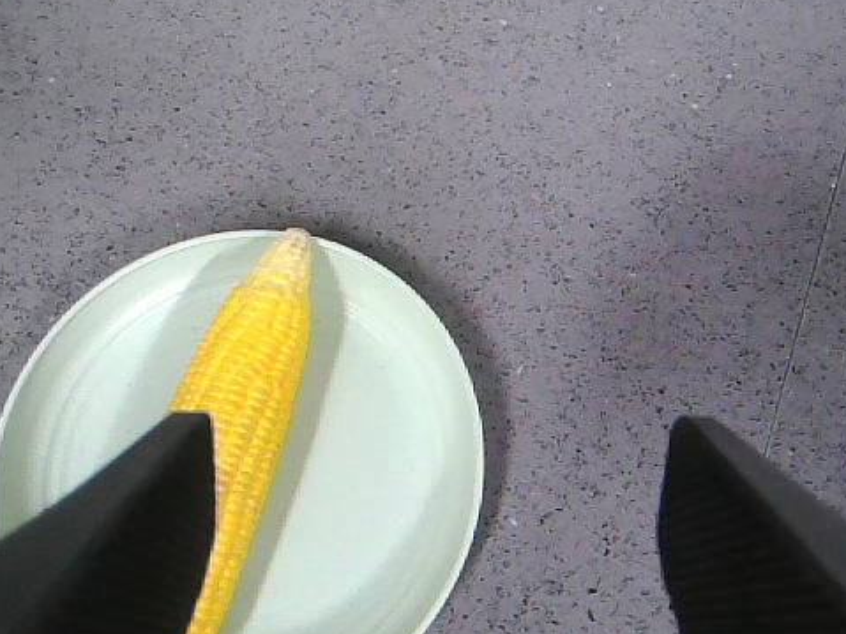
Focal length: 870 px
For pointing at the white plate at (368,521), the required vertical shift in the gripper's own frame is down.
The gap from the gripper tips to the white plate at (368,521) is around 247 mm.
